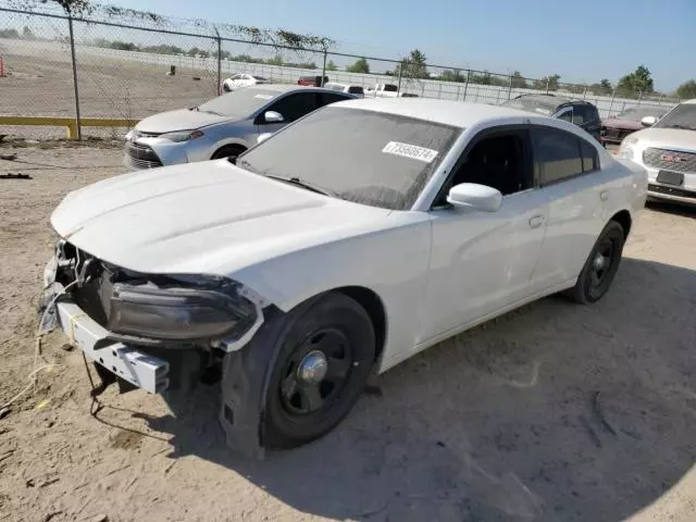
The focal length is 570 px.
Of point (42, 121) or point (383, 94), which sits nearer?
point (42, 121)

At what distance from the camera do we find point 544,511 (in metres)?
2.64

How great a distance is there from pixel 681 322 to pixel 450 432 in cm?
298

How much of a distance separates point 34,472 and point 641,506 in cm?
283

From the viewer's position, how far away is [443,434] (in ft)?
10.2

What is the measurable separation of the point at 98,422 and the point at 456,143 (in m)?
2.49

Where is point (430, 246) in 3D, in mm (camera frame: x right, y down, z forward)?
(443, -79, 3100)

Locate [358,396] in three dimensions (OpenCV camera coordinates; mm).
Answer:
(56, 739, 3135)

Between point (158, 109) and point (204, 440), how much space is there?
20.9m

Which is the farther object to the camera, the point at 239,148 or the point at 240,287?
the point at 239,148

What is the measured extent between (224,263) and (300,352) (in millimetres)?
602

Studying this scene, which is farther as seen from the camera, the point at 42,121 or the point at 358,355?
the point at 42,121

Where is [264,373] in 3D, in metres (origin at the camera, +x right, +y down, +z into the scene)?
(-0.36, 0.49, 2.48)

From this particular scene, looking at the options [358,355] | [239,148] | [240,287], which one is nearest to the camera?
[240,287]

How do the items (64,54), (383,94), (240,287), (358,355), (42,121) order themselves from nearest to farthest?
1. (240,287)
2. (358,355)
3. (42,121)
4. (64,54)
5. (383,94)

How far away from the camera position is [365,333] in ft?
9.64

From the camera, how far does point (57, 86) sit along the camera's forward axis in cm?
2867

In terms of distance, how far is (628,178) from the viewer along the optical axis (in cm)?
500

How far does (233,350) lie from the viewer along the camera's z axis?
93.8 inches

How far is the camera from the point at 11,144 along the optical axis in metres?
10.4

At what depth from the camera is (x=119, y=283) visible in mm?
2492

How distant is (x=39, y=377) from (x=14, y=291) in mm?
1300

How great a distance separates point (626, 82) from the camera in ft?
188
